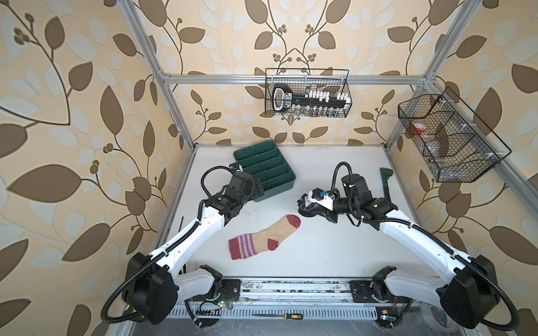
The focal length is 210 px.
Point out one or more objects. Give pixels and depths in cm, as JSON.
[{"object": "black socket set holder", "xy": [283, 99], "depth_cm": 85.1}, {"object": "red capped jar", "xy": [420, 128], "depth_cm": 81.7}]
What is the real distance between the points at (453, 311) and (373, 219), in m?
0.232
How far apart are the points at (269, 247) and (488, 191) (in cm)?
77.6
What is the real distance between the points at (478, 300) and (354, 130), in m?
0.910
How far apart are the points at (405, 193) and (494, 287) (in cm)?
75.4
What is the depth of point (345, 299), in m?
0.732
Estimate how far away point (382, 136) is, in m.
1.217
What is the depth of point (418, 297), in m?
0.538
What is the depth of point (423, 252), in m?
0.465
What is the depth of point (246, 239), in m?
0.867
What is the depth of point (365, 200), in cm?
61.5
